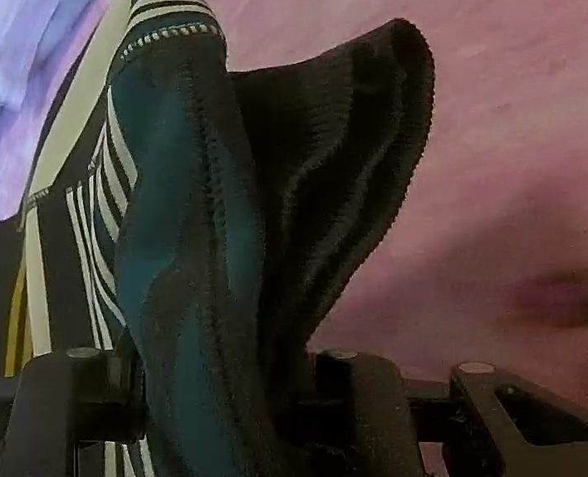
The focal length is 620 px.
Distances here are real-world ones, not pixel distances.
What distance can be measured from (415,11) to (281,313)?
255mm

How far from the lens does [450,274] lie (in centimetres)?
27.0

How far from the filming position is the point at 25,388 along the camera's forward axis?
0.264 ft

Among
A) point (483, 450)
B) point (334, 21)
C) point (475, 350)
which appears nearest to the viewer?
point (483, 450)

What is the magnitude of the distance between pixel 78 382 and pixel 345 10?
0.31 metres

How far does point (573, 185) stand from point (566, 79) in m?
0.05

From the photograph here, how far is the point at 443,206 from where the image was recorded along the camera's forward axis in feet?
0.91

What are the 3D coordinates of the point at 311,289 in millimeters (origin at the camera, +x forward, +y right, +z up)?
(98, 3, -8)

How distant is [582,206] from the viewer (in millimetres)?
228

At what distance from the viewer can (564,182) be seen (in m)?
0.23

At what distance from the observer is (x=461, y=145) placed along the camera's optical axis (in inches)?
10.77

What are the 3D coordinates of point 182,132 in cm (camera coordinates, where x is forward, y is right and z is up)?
(8.6, -1.6, 1.5)

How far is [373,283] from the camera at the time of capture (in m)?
0.30

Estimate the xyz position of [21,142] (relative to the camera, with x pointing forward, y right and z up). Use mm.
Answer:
(773, -374, 129)

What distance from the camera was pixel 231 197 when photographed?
86mm

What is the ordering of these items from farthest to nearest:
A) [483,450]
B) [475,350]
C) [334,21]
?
[334,21]
[475,350]
[483,450]

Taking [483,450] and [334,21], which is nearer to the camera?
[483,450]

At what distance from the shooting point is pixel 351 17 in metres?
0.34

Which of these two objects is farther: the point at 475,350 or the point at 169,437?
the point at 475,350

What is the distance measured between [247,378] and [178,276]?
17 millimetres

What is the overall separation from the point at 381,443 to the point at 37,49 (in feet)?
2.75

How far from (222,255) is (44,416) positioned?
3.3 centimetres
